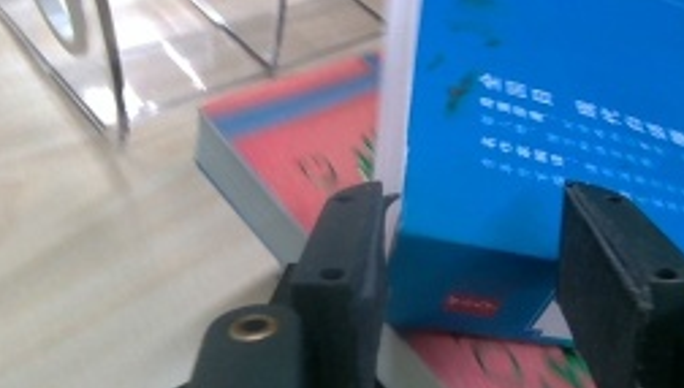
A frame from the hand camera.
deeper object, the surface at <606, 137> vs the surface at <245, 128>	The surface at <245, 128>
the surface at <218, 345> depth	0.066 m
depth to the surface at <191, 256>	0.213 m
excess range of the surface at <50, 215> relative to the surface at <557, 242>	0.118 m
